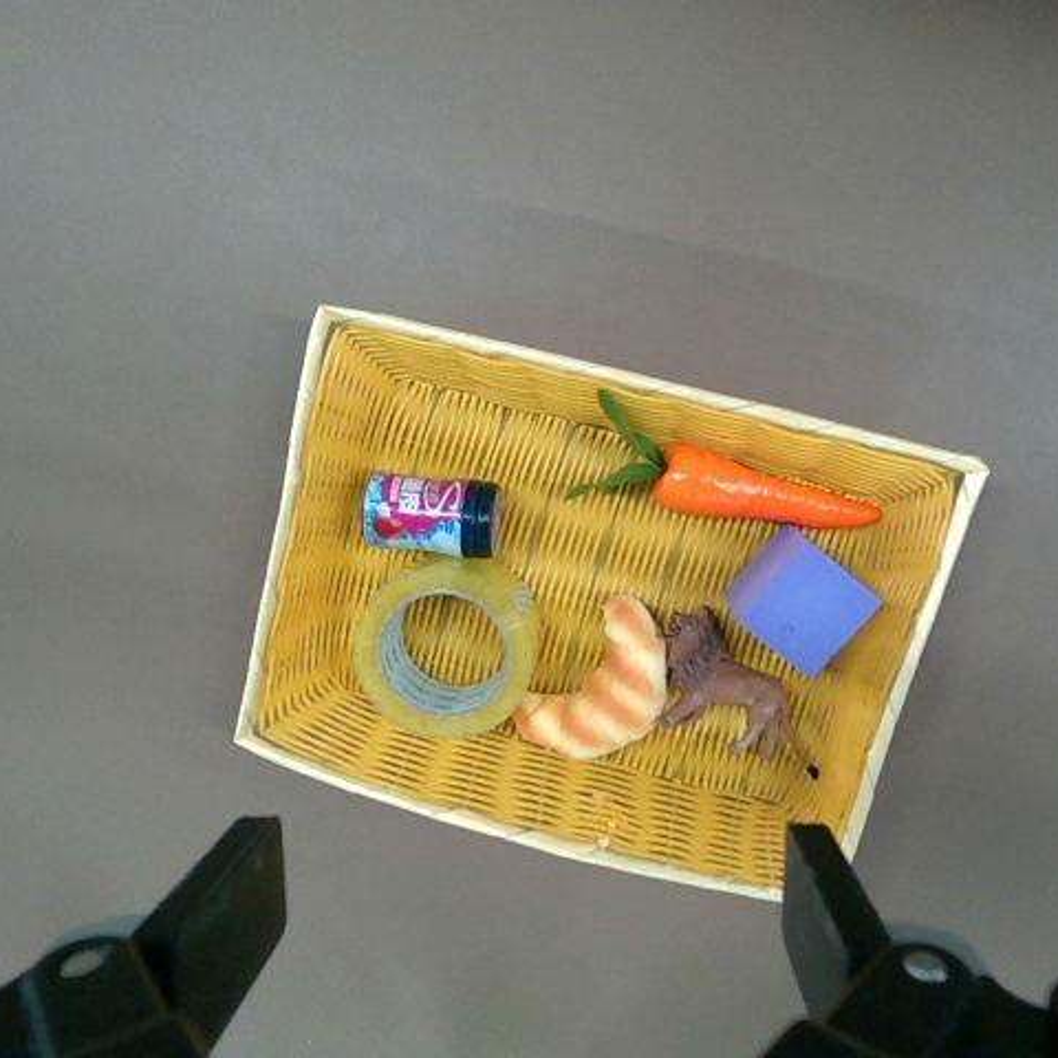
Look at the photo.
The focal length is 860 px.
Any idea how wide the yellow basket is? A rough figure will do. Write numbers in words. Thirty-eight centimetres.
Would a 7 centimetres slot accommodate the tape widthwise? No.
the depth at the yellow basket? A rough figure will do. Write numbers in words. Fifty-four centimetres.
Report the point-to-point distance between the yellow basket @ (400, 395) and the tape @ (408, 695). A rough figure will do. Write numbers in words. Nineteen centimetres.
